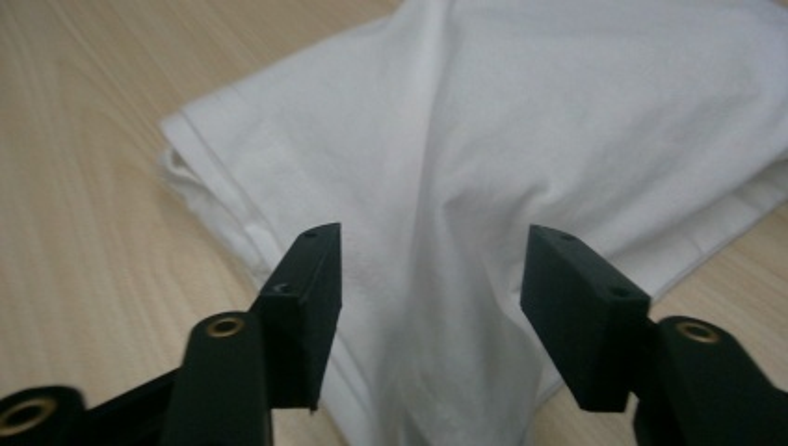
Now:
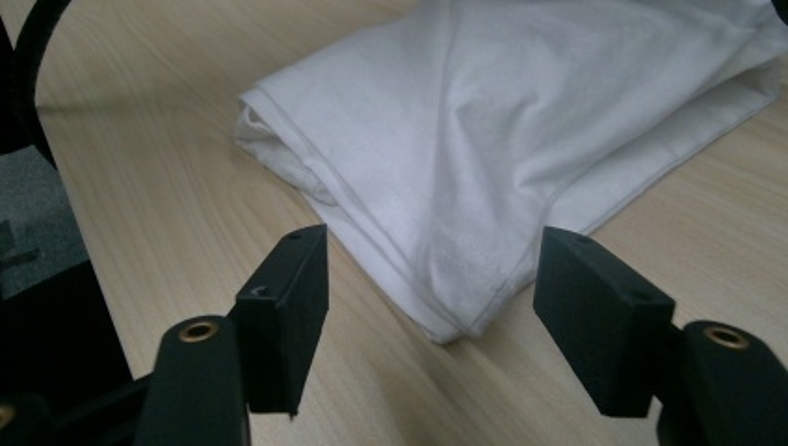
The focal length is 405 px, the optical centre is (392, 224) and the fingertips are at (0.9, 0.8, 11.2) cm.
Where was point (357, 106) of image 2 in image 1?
[317, 159]
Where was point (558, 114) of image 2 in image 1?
[571, 207]
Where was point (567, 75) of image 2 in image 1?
[588, 158]
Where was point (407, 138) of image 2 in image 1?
[379, 212]
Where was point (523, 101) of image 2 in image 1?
[530, 189]
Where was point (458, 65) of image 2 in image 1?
[450, 128]
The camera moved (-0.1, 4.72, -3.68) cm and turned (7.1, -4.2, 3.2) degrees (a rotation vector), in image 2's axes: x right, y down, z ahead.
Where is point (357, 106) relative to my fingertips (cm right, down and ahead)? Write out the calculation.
Match in image 1: (317, 159)
Lens distortion: small
Corrected for the turn = (317, 159) rotated by (-7.1, 4.2, -3.2) degrees = (346, 214)
Parallax in y = 214 - 106 = 108 px
Pixels from centre = 214 - 224 = -10 px
Depth = (focal length × move down - pixels from centre × move ahead) / parallax = (405 × 4.72 - (-10) × (-3.68)) / 108 = (1911.6 - 36.8) / 108 = 1874.8 / 108 = 17.4 cm
Right of the camera = (x - centre x) × depth / focal length = (357 - 392) × 17.4 / 405 = -1.5 cm
Down from the camera = (y - centre y) × depth / focal length = (106 - 224) × 17.4 / 405 = -5.1 cm
Offset = (right, down, depth) - fingertips = (-1.5, -5.1, 17.4) - (0.9, 0.8, 11.2) = (-2.4, -5.9, 6.2) cm
If I closed now, would that point be between the fingertips? no
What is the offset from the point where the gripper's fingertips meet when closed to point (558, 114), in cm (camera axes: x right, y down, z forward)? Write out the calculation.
Match in image 1: (571, 207)
Lens distortion: small
Corrected for the turn = (571, 207) rotated by (-7.1, 4.2, -3.2) degrees = (608, 246)
Parallax in y = 246 - 114 = 132 px
Pixels from centre = 246 - 224 = 22 px
Depth = (focal length × move down - pixels from centre × move ahead) / parallax = (405 × 4.72 - 22 × (-3.68)) / 132 = (1911.6 - (-80.96)) / 132 = 1992.56 / 132 = 15.1 cm
Right of the camera = (x - centre x) × depth / focal length = (558 - 392) × 15.1 / 405 = 6.2 cm
Down from the camera = (y - centre y) × depth / focal length = (114 - 224) × 15.1 / 405 = -4.1 cm
Offset = (right, down, depth) - fingertips = (6.2, -4.1, 15.1) - (0.9, 0.8, 11.2) = (5.3, -4.9, 3.9) cm
If I closed now, would that point be between the fingertips? no
